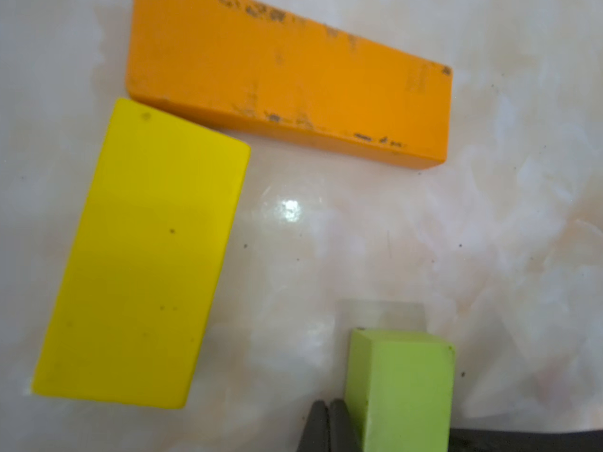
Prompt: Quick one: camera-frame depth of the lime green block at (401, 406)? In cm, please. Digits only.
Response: 8.2

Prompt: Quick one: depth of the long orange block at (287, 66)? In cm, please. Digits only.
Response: 8.3

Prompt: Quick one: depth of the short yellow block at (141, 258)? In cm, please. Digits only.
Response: 7.3

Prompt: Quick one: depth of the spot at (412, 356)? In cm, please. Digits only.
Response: 8.3

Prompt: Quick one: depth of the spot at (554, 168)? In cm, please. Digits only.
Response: 12.4

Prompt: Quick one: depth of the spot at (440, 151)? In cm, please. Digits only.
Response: 9.3

